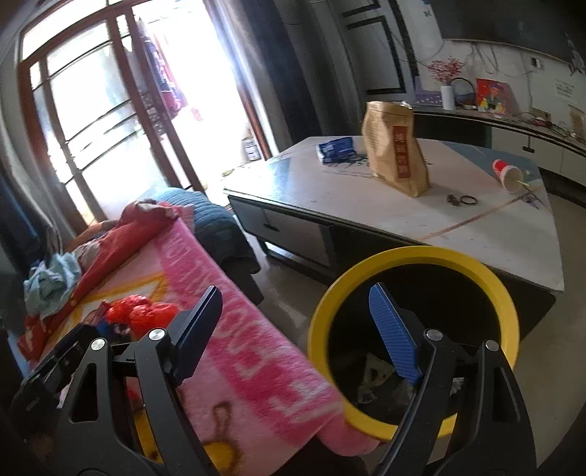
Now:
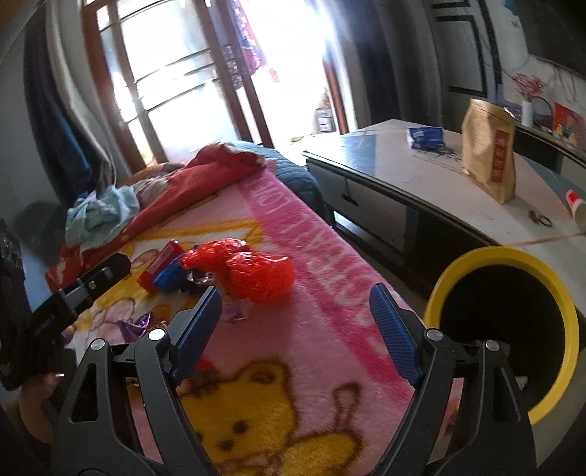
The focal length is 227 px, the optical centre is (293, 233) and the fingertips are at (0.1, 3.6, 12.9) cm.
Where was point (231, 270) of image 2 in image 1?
[132, 321]
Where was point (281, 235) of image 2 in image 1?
[179, 284]
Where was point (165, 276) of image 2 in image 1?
[100, 332]
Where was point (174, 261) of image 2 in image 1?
[103, 319]
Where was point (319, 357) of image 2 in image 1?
[201, 382]
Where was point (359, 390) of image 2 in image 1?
[230, 408]
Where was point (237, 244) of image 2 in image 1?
[137, 298]
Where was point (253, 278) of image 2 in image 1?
[145, 325]
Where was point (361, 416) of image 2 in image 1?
[234, 428]
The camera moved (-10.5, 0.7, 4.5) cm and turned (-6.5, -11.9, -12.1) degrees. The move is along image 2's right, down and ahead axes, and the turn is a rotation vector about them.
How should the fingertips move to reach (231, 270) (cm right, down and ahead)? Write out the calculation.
In image 1: (132, 321)
Lens distortion: too large to triangulate
Depth ≈ 20.9 cm
Right of the camera ≈ -5.9 cm
Down from the camera ≈ 3.6 cm
From the fingertips = (right, down, depth) − fingertips = (-5.9, 3.6, 20.9) − (0.1, 3.6, 12.9) = (-6.0, 0.0, 8.0) cm
Between the fingers? no
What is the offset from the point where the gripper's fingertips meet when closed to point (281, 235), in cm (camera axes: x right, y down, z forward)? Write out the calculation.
In image 1: (179, 284)
Lens distortion: too large to triangulate
Depth ≈ 32.2 cm
Right of the camera = (x − centre x) × depth / focal length = (281 − 293) × 32.2 / 227 = -1.7 cm
Down from the camera = (y − centre y) × depth / focal length = (235 − 233) × 32.2 / 227 = 0.3 cm
From the fingertips = (right, down, depth) − fingertips = (-1.7, 0.3, 32.2) − (0.1, 3.6, 12.9) = (-1.8, -3.3, 19.3) cm
Between the fingers? no
